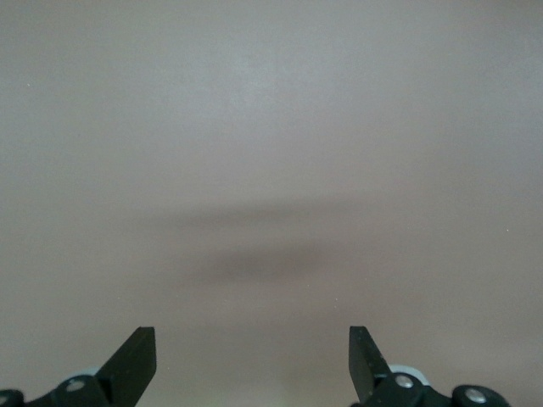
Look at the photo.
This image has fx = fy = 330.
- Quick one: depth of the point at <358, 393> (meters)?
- 0.135 m
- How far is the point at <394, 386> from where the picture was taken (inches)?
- 4.0 in
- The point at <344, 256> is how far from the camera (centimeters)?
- 59.4 cm
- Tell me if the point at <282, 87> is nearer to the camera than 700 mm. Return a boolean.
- true
